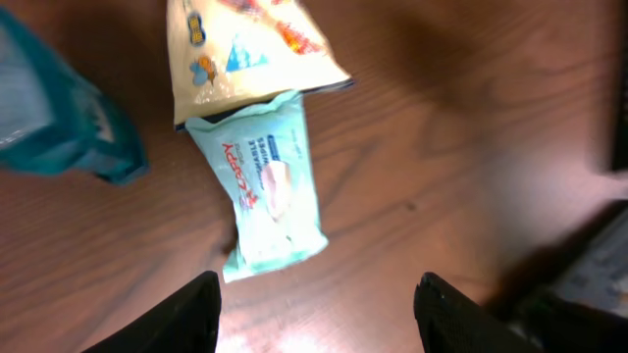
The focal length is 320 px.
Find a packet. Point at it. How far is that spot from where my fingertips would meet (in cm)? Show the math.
Where the fingertips would meet: at (312, 289), depth: about 9.5 cm
Packet: at (253, 145), depth: about 20.2 cm
Forward = object depth - fingertip depth = 20.2 - 9.5 = 10.7 cm
Right of the fingertips: about -3.9 cm
Down from the fingertips: about -5.4 cm
Total distance = sqrt(forward^2 + right^2 + down^2) = sqrt(10.7^2 + (-3.9)^2 + (-5.4)^2) = 12.6 cm
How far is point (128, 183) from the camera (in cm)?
22.5
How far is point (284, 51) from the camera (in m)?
0.223
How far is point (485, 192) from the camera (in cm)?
32.0
